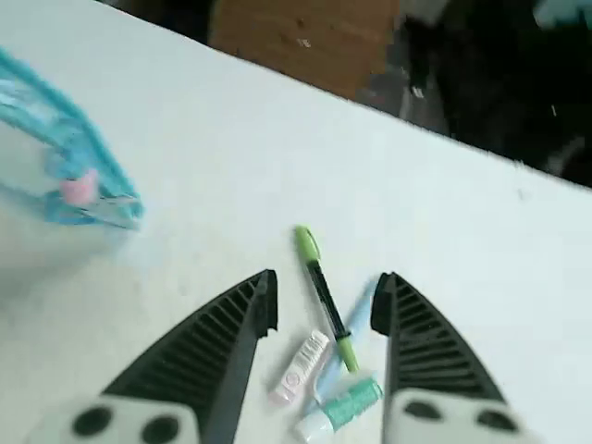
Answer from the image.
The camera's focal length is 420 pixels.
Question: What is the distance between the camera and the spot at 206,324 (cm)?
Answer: ~10.7 centimetres.

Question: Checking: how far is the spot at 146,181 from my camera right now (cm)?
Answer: ~37.0 centimetres.

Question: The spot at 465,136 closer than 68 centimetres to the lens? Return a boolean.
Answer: False

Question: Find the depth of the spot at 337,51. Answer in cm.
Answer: ~125.0 centimetres.

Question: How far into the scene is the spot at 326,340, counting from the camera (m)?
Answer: ~0.330 metres.

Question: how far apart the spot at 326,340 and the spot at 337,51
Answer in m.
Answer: ~1.099 metres.

